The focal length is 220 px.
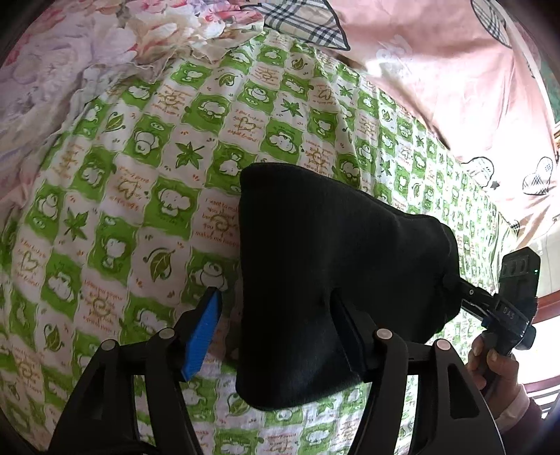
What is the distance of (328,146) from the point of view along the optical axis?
0.721 feet

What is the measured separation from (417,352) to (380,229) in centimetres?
9.9

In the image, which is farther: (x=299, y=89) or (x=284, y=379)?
(x=299, y=89)

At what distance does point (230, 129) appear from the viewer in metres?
0.180

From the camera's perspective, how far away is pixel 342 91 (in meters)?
0.246

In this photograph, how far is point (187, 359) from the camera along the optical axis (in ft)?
0.209

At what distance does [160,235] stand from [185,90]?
145mm

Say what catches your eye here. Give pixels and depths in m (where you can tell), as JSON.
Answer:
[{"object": "green-and-white checked cotton bedsheet", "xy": [140, 196], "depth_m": 0.142}, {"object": "pale pink smooth quilt", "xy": [438, 70]}, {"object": "crumpled floral fabric", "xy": [70, 53]}]

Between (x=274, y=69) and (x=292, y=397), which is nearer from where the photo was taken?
(x=292, y=397)

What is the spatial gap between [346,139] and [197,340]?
236 millimetres

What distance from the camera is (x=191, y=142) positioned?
0.165m

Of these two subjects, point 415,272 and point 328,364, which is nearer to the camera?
point 328,364

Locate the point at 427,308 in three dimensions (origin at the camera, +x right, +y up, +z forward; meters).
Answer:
(0.147, -0.071, 0.162)

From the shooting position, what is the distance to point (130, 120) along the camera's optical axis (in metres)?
0.142

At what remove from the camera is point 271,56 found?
0.712 feet

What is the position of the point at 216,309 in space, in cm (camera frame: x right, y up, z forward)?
(-3.2, -4.0, 10.7)

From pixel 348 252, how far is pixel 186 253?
4.49 inches

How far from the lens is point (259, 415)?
13.2 cm
